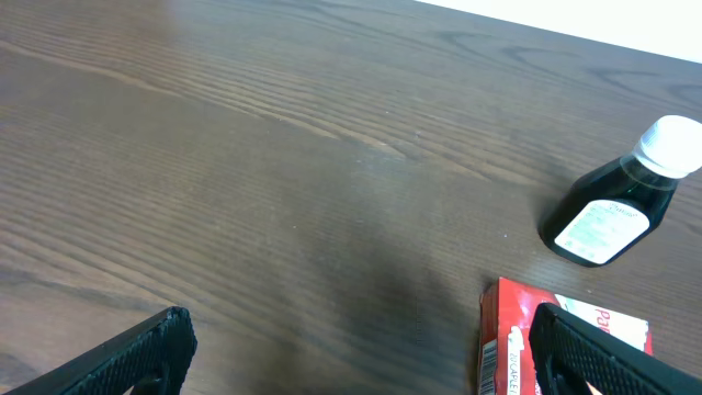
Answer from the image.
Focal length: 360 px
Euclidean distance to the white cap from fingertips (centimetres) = 20.2
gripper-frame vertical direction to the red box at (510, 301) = down
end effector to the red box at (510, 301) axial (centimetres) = 8.7
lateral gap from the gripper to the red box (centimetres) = right 9.2
